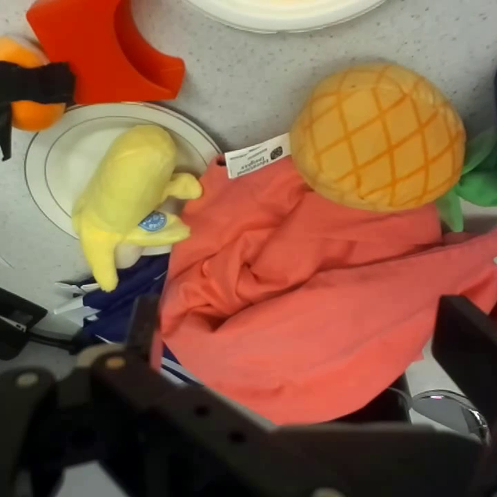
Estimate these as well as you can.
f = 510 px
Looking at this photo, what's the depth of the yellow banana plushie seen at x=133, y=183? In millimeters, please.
That's 324 millimeters.
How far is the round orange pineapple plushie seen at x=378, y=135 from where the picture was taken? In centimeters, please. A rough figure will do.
About 28 centimeters from the camera.
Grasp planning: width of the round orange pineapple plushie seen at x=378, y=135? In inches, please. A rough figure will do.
Around 4 inches across.
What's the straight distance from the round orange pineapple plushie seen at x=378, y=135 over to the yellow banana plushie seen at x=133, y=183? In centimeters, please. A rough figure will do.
Approximately 15 centimeters.
